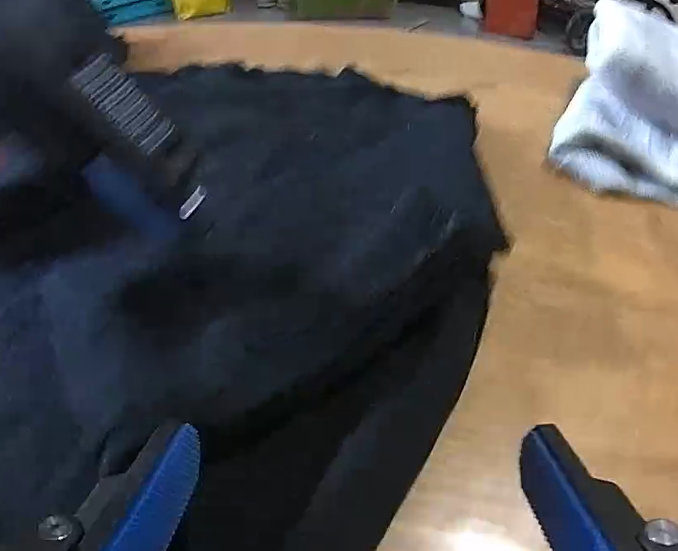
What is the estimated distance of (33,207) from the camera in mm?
264

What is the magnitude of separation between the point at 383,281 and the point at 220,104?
0.790ft

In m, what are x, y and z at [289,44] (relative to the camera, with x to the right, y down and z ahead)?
(-0.056, -0.259, 0.530)

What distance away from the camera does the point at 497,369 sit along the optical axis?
0.208 metres

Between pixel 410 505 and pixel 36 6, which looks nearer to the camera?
pixel 36 6

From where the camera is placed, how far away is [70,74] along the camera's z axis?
0.302 ft

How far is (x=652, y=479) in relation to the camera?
0.164m

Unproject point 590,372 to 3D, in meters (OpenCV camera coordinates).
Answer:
(0.111, 0.043, 0.204)

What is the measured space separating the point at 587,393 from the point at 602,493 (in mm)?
127

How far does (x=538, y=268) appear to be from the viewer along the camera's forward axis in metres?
0.254

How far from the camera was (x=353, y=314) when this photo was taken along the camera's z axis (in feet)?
0.655

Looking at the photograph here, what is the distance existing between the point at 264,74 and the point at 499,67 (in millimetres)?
241

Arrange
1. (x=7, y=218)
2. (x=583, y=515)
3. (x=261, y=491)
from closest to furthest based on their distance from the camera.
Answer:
(x=583, y=515) → (x=261, y=491) → (x=7, y=218)

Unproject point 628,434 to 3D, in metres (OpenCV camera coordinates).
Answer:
(0.120, 0.066, 0.180)

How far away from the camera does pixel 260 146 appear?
322 mm

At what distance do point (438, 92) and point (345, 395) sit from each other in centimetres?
32.0

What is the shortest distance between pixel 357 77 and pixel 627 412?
330 millimetres

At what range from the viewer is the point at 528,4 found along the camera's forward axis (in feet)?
5.639

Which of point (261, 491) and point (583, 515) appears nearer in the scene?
point (583, 515)

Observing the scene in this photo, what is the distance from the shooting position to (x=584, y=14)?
1.662 metres

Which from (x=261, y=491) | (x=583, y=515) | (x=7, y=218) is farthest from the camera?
(x=7, y=218)

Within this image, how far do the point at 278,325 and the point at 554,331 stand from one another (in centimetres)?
12.7

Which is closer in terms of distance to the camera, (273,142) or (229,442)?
(229,442)
